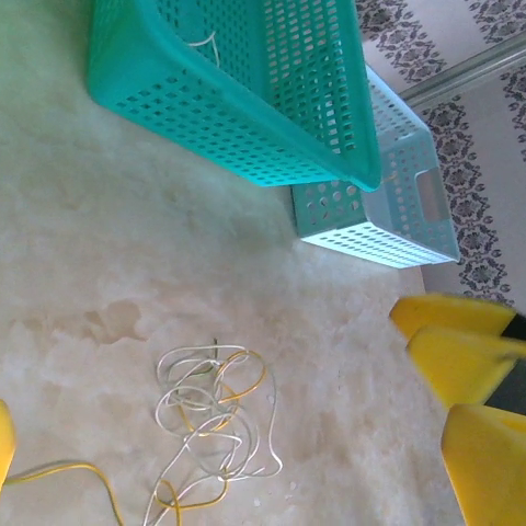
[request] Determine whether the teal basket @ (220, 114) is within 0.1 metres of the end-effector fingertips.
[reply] no
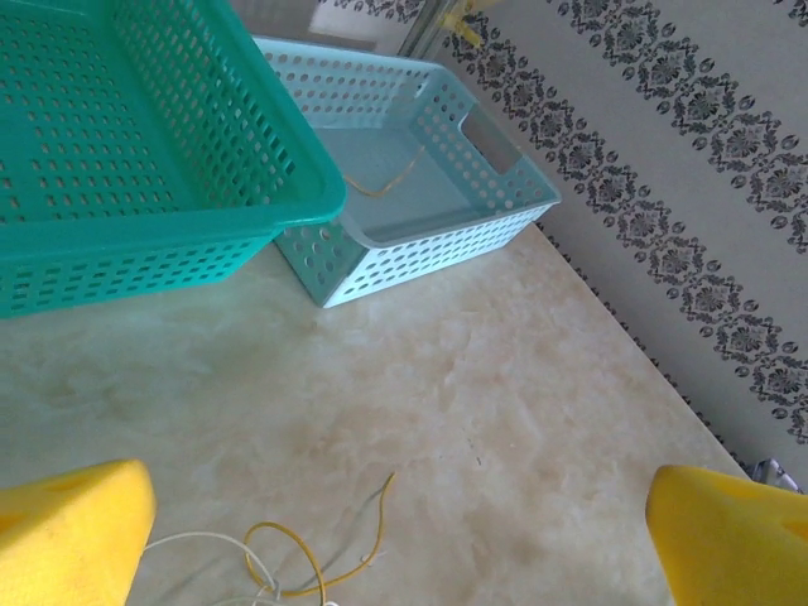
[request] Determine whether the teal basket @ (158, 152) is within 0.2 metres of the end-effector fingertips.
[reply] no
